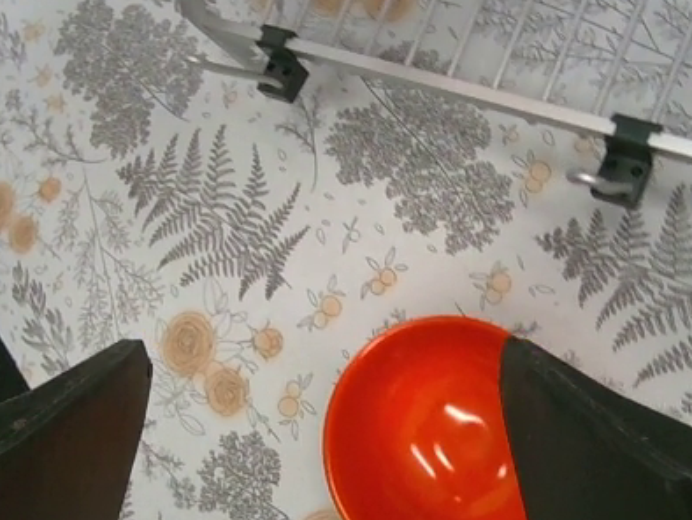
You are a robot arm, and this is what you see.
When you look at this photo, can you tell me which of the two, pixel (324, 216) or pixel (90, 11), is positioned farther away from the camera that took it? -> pixel (90, 11)
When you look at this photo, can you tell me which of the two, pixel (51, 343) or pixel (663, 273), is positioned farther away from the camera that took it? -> pixel (51, 343)
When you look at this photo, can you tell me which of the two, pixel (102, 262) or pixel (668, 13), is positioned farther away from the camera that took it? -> pixel (102, 262)
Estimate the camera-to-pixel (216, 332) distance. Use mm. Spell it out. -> four hundred thirteen millimetres
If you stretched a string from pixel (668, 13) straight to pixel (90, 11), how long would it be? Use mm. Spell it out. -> three hundred ninety-seven millimetres
